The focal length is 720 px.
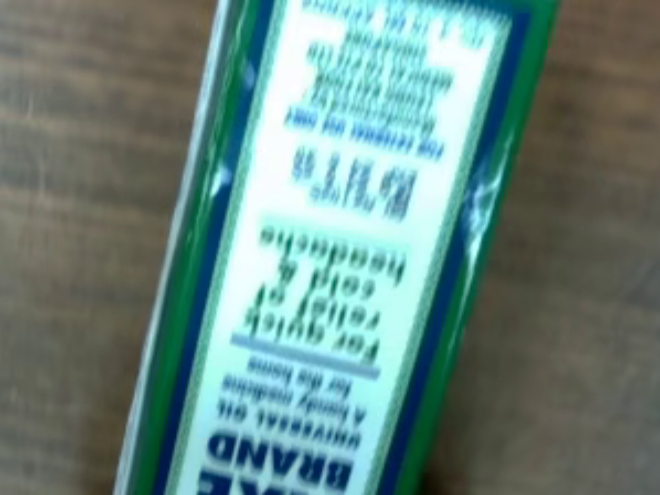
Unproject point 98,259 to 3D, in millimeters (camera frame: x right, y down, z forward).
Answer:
(-34, 2, 102)

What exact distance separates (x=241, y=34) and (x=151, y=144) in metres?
0.04

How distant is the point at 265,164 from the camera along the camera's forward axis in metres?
0.07

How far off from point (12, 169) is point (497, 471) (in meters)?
0.08

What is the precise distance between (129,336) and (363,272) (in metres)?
0.05

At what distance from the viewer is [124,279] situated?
0.10m

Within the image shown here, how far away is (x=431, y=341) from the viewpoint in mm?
72

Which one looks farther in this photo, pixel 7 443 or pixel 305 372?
pixel 7 443

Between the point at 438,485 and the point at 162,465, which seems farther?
the point at 438,485

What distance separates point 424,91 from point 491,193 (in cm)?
1.2

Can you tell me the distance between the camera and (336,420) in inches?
2.86

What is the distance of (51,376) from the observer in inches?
4.05

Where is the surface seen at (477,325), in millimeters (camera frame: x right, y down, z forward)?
(21, 11, 105)

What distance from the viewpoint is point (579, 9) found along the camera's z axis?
101 millimetres

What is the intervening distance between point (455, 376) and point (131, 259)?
0.05m

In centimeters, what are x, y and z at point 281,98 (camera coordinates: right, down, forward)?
(-0.5, -1.4, 7.0)

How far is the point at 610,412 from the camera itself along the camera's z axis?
0.11 m

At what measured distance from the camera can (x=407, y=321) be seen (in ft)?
0.24

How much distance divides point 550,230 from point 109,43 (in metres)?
0.07

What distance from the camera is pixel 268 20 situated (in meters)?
0.07
